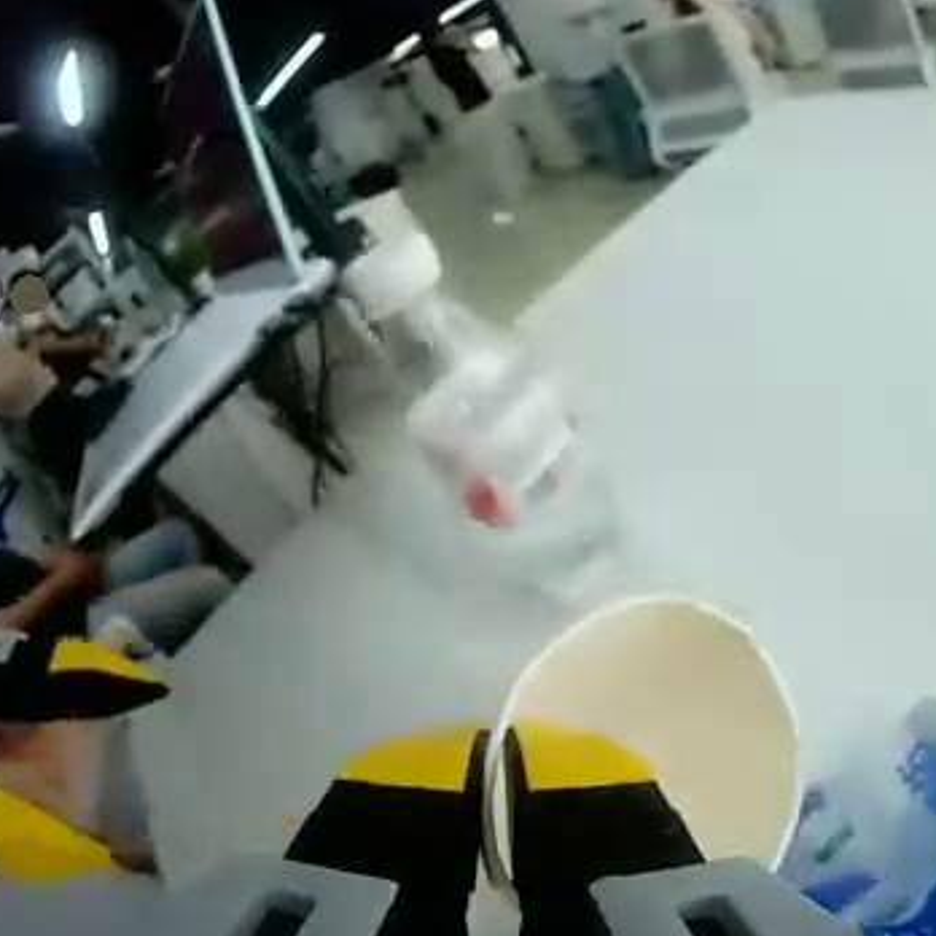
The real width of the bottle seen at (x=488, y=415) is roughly 5.4 centimetres.
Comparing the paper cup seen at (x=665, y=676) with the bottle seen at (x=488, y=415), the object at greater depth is the bottle.
